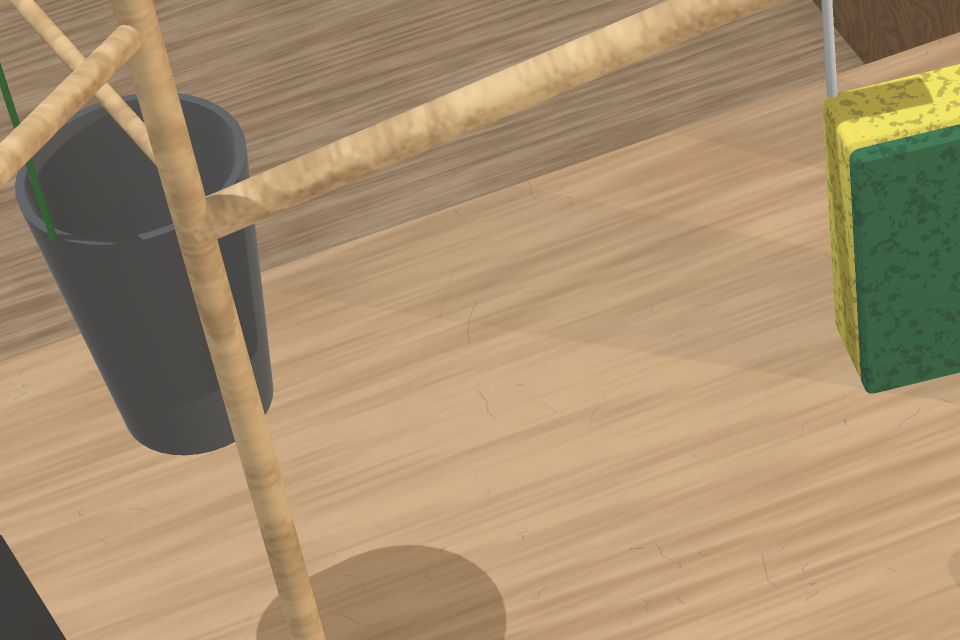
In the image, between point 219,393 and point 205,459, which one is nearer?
point 219,393

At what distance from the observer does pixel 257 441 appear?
0.783m

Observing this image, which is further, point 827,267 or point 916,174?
point 827,267

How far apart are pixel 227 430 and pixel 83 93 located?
26.4cm

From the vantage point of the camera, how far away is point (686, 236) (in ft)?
3.725

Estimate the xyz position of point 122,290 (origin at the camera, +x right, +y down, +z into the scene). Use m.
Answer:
(-0.113, -0.009, 0.842)

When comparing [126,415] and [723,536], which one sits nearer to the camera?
[126,415]

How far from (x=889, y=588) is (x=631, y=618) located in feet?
0.313

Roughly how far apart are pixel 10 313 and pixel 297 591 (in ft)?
4.901

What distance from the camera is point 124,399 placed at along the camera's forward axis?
89.3 centimetres

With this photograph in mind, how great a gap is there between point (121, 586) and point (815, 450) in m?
0.274

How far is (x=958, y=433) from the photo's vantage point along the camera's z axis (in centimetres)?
103.2

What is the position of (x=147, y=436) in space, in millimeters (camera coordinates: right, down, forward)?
(-113, 40, 905)

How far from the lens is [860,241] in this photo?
74.2 cm

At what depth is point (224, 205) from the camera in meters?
0.725

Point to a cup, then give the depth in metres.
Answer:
(146, 271), 0.836 metres

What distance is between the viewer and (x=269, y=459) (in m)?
0.790

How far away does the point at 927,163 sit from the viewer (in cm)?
72.7
